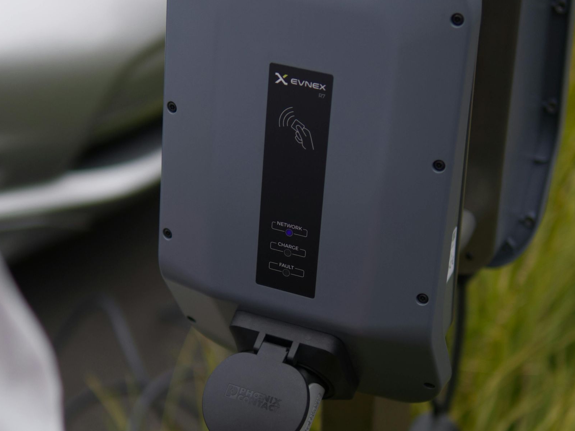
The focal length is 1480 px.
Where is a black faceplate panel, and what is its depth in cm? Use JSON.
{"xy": [293, 179], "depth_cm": 112.0}
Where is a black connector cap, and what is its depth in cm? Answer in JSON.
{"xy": [254, 405], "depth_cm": 115.6}
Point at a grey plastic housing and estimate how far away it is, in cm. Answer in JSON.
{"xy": [371, 140], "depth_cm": 108.0}
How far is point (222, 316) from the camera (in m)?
1.22
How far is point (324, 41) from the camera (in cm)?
107.3
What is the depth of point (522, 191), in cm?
139.4
